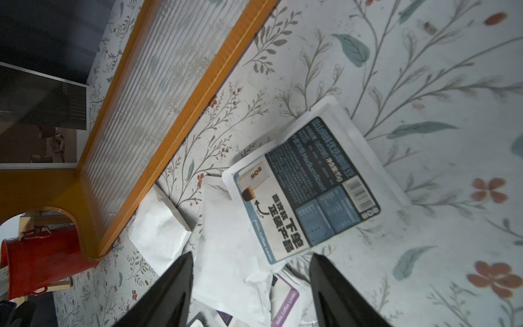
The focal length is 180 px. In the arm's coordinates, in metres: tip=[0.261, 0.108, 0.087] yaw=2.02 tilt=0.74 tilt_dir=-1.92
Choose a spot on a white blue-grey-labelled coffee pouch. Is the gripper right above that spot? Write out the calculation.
White blue-grey-labelled coffee pouch: pixel (308, 184)
Spot straight below the gripper: (294, 231)
Error right in the picture ≈ 0.010 m
Error up in the picture ≈ 0.035 m
Picture right, in the arm's axes = (cos(yaw), sin(yaw)) = (cos(2.02), sin(2.02)) = (-0.434, 0.901)
Picture up, in the arm's axes = (-sin(yaw), cos(yaw)) = (-0.901, -0.434)
Move = error right · picture right + error up · picture up = 0.010 · (-0.434, 0.901) + 0.035 · (-0.901, -0.434) = (-0.036, -0.006) m
Target = tip + move = (0.261, 0.108) + (-0.036, -0.006) = (0.225, 0.102) m
Length of the move = √((-0.036)² + (-0.006)²) = 0.036 m
Lined up (within 0.02 m)? 0.036 ≥ 0.02, so no
